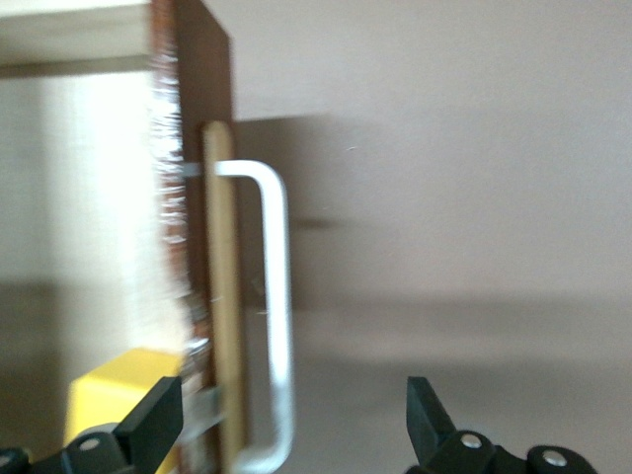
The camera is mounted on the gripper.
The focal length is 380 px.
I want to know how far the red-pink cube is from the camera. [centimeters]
Can't see any red-pink cube
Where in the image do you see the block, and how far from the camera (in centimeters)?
column 115, row 405, 19.1 cm
